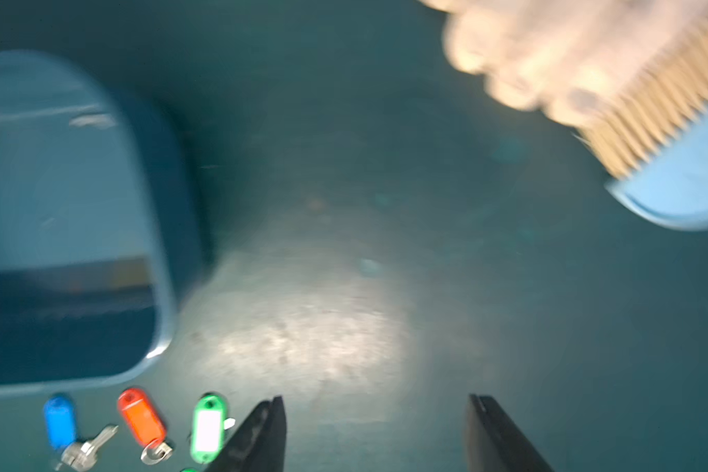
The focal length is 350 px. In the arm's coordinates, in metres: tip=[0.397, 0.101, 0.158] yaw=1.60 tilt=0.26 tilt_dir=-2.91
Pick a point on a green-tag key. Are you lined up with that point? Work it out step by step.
Green-tag key: pixel (210, 410)
Spot straight below the gripper: (386, 262)
Offset right in the image ≈ -0.136 m
Offset up in the image ≈ -0.114 m
Image right, in the arm's axes = (cos(yaw), sin(yaw)) = (cos(1.60), sin(1.60)) = (-0.029, 1.000)
Image up, in the arm's axes = (-sin(yaw), cos(yaw)) = (-1.000, -0.029)
Move = offset right · image right + offset up · image up = -0.136 · (-0.029, 1.000) + (-0.114) · (-1.000, -0.029) = (0.118, -0.133) m
Target = tip + move = (0.397, 0.101) + (0.118, -0.133) = (0.515, -0.032) m
Length of the move = √(0.118² + (-0.133)²) = 0.178 m
Lined up (within 0.02 m)? 0.178 ≥ 0.02, so no
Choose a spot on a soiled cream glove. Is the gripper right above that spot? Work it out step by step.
Soiled cream glove: pixel (569, 8)
Spot straight below the gripper: (386, 262)
Offset right in the image ≈ 0.098 m
Offset up in the image ≈ 0.142 m
Image right, in the arm's axes = (cos(yaw), sin(yaw)) = (cos(1.60), sin(1.60)) = (-0.029, 1.000)
Image up, in the arm's axes = (-sin(yaw), cos(yaw)) = (-1.000, -0.029)
Move = offset right · image right + offset up · image up = 0.098 · (-0.029, 1.000) + 0.142 · (-1.000, -0.029) = (-0.145, 0.094) m
Target = tip + move = (0.397, 0.101) + (-0.145, 0.094) = (0.252, 0.195) m
Length of the move = √((-0.145)² + 0.094²) = 0.173 m
Lined up (within 0.02 m)? 0.173 ≥ 0.02, so no
